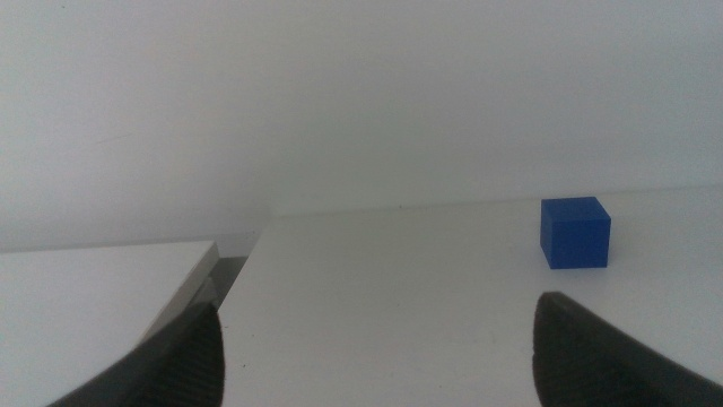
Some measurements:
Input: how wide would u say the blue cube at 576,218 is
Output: My estimate is 6.1 cm.
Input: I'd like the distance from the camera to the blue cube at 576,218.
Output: It's about 46.7 cm away.
